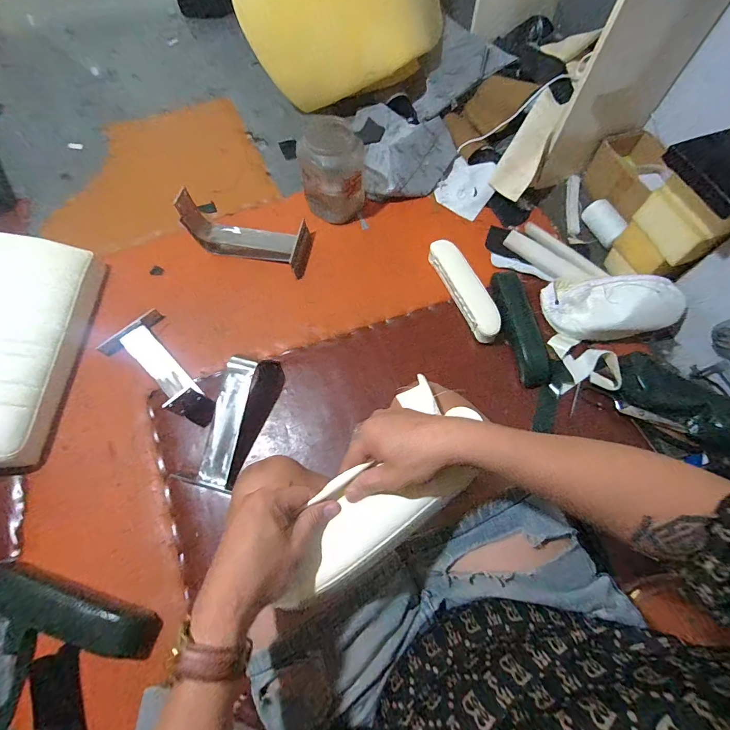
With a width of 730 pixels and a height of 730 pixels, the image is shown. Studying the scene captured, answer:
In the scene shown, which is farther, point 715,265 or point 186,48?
point 186,48

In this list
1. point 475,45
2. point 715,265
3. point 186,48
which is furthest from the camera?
point 186,48

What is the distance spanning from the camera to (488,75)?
1039 millimetres

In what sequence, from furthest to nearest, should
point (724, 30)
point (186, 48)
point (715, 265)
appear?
point (186, 48) > point (724, 30) > point (715, 265)

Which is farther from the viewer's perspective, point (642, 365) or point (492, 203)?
point (492, 203)

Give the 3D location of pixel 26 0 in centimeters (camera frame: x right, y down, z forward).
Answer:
(-143.0, -154.8, 152.6)

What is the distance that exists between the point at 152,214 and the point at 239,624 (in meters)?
1.09

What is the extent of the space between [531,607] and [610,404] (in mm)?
566

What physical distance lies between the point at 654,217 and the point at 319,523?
91.1 cm

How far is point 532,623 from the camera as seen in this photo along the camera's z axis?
38.2 cm

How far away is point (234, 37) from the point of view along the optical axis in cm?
132.6

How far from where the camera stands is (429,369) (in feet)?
2.73

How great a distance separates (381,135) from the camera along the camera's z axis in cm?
111.5

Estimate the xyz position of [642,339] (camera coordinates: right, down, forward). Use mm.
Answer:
(706, -68, 878)

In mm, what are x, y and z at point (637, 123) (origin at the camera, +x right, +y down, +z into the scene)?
(751, -667, 924)

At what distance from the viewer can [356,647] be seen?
0.41 meters

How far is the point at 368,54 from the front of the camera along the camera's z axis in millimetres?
1067

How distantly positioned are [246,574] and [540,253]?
942mm

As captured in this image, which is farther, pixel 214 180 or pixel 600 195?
pixel 214 180

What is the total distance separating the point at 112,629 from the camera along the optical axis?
618 mm

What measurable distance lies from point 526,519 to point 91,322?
38.50 inches

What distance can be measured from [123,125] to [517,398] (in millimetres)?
1464

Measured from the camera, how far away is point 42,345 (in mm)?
804
